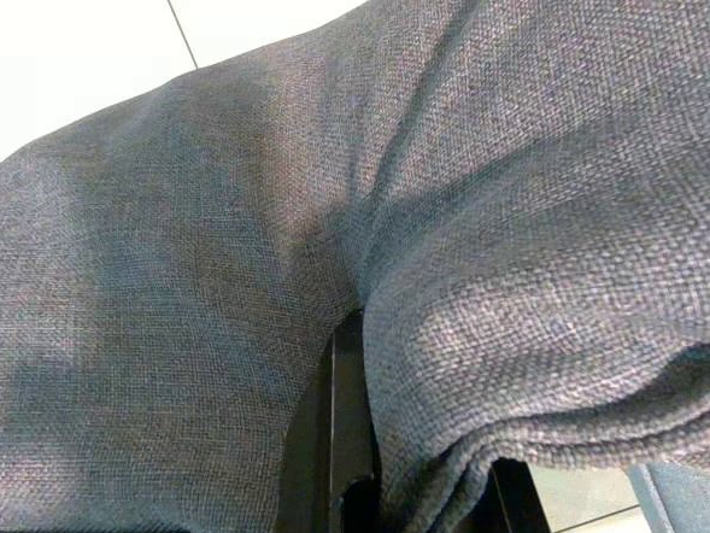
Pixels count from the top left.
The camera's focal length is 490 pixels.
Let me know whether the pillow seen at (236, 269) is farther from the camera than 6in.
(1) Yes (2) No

(2)

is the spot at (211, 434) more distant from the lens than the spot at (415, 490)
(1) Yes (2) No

(1)

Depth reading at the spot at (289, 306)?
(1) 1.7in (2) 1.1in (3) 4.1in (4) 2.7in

(3)

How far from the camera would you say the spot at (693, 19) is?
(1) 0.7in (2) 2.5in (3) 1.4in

(2)

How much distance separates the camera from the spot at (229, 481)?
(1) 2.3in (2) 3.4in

(2)

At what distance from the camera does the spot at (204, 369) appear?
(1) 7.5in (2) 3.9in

(2)

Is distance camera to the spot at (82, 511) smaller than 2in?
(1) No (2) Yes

(1)

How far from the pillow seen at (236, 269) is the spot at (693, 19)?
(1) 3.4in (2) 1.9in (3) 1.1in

(1)

